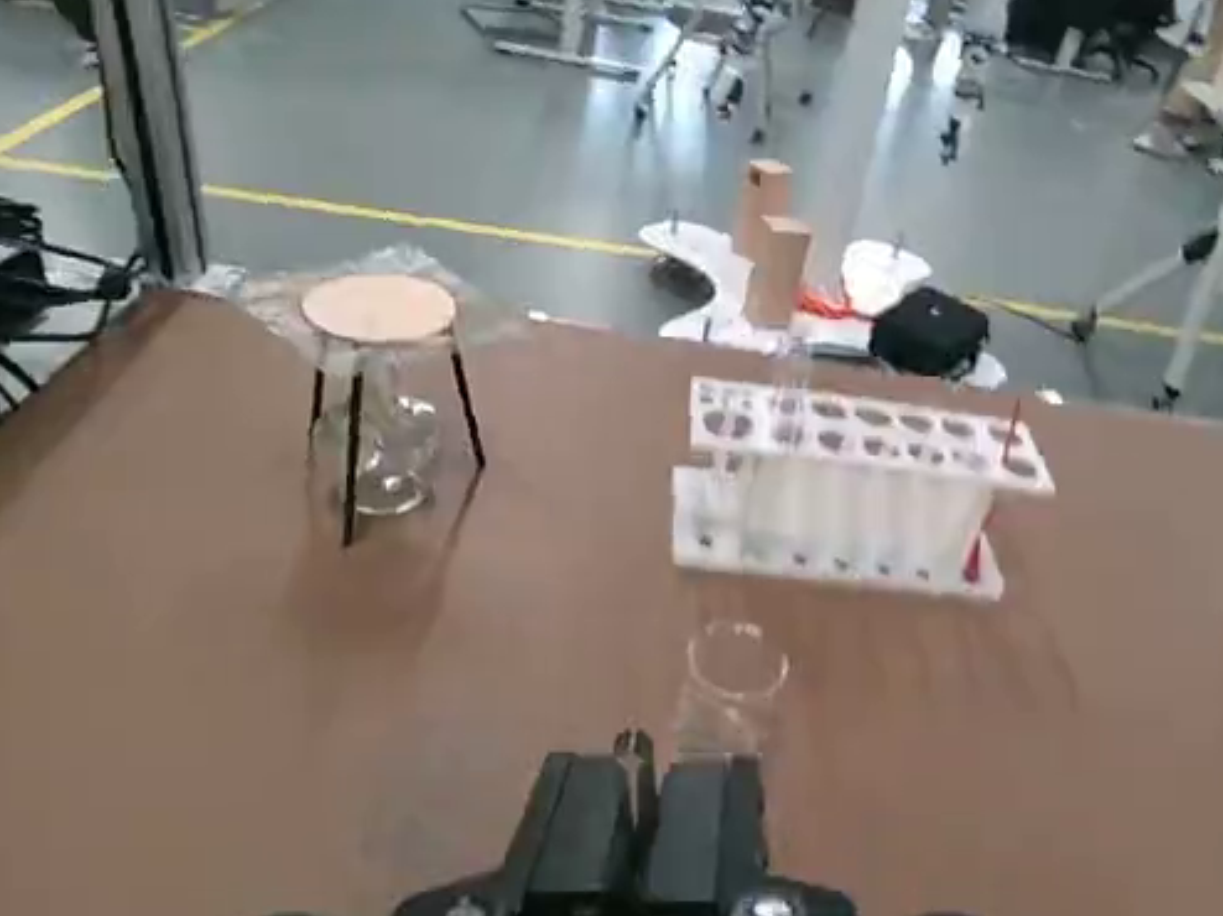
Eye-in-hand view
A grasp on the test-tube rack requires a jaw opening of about 11.8 centimeters.
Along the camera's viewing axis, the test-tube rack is 57.9 centimeters out.
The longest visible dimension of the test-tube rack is 21.5 centimeters.
